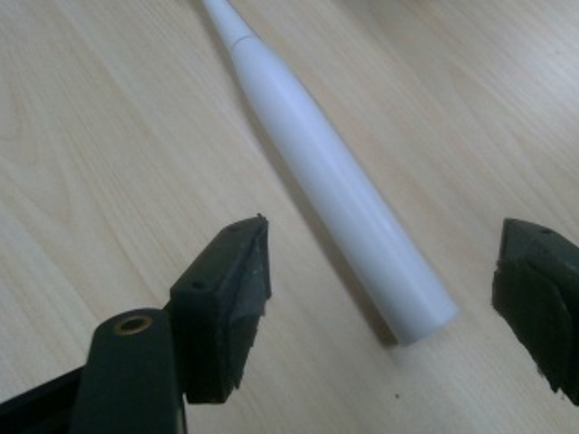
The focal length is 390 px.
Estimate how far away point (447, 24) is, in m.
0.229
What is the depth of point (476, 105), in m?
0.211
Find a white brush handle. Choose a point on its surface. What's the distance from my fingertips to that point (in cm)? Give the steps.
Where the fingertips would meet: pixel (377, 239), depth ≈ 11.2 cm
White brush handle: pixel (413, 301), depth ≈ 14.1 cm
Forward = object depth - fingertip depth = 14.1 - 11.2 = 2.9 cm
Right of the fingertips ≈ 1.5 cm
Down from the fingertips ≈ 2.4 cm
Total distance = √(forward² + right² + down²) = √(2.9² + 1.5² + 2.4²) = 4.1 cm
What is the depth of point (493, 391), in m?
0.159
